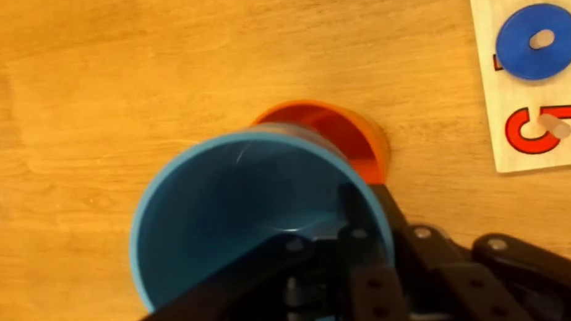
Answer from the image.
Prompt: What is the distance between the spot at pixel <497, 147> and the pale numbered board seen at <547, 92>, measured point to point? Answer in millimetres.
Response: 37 mm

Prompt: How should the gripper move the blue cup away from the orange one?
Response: Keep a gentle grip on its rim and lift it clear without knocking the orange cup.

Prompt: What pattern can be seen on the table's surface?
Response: Wood grain

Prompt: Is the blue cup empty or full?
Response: Empty

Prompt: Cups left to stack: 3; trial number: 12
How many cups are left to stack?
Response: 3 cups

